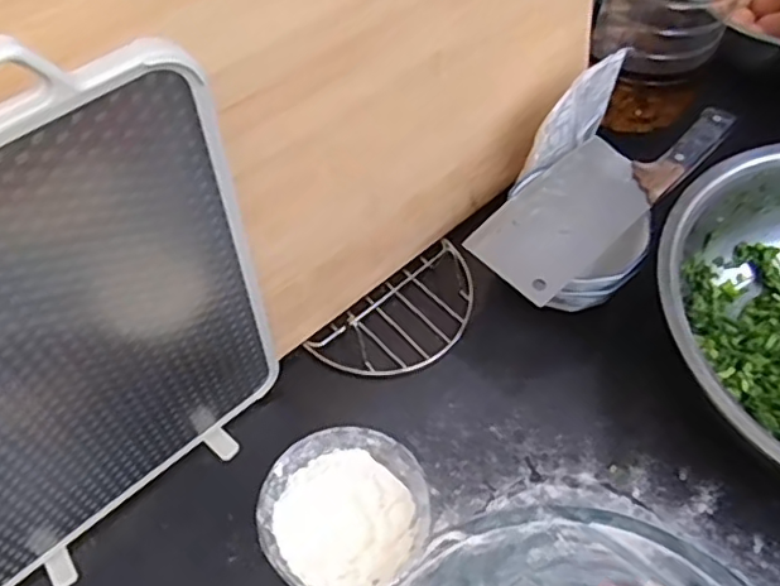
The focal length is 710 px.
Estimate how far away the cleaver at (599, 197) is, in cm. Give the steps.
Opposite edges: (518, 293), (724, 111)
True span ≈ 24.1 cm
Apparent span = sqrt((724 - 518)^2 + (293 - 111)^2) = 275 px
Depth = focal length * true span / apparent span = 710 * 24.1 / 275 = 62.2 cm
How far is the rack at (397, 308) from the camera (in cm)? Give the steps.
Opposite edges: (317, 362), (461, 252)
True span ≈ 16.5 cm
Apparent span = sqrt((461 - 317)^2 + (362 - 252)^2) = 181 px
Depth = focal length * true span / apparent span = 710 * 16.5 / 181 = 64.7 cm
